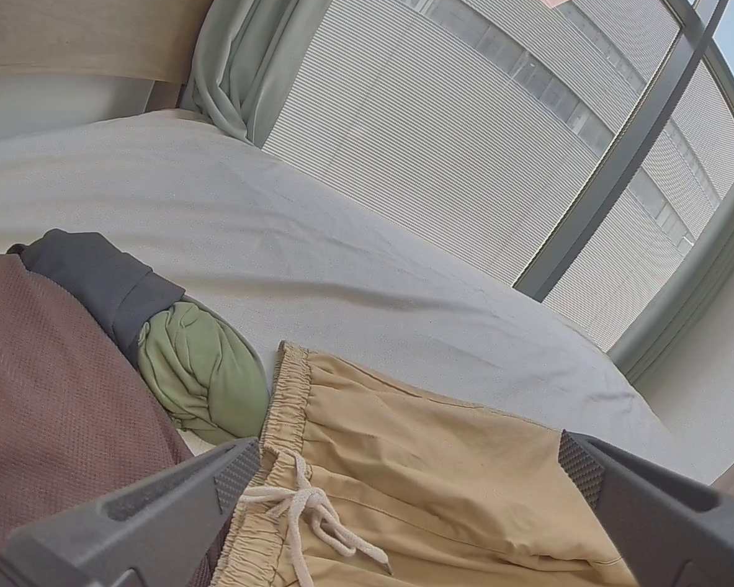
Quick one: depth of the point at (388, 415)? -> About 274 millimetres
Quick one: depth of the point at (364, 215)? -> About 996 millimetres
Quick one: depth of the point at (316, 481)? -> About 210 millimetres
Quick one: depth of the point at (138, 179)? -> About 447 millimetres
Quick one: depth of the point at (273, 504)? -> About 190 millimetres
